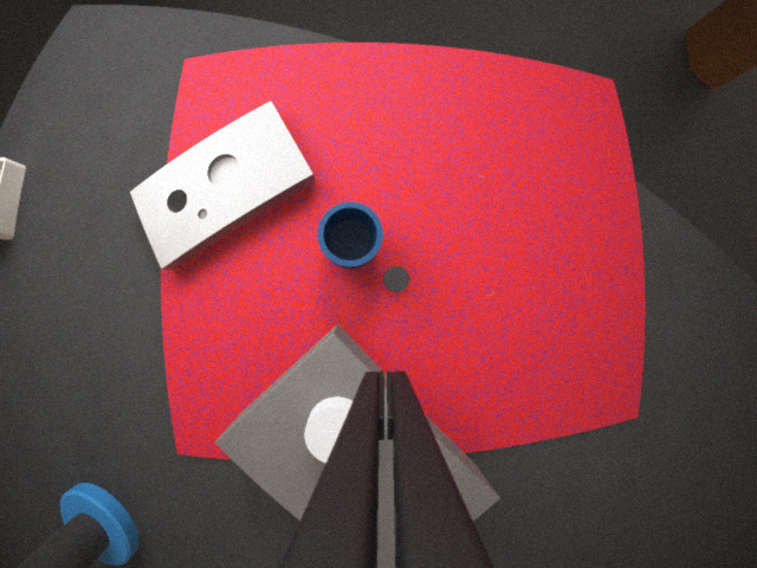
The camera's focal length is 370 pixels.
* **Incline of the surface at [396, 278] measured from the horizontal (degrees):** 0
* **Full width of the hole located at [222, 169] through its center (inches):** 1
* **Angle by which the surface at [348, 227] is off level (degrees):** 1
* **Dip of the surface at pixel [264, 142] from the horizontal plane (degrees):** 0
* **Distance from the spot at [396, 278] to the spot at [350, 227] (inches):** 2
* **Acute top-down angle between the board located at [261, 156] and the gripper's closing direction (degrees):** 30
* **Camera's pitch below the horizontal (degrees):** 86
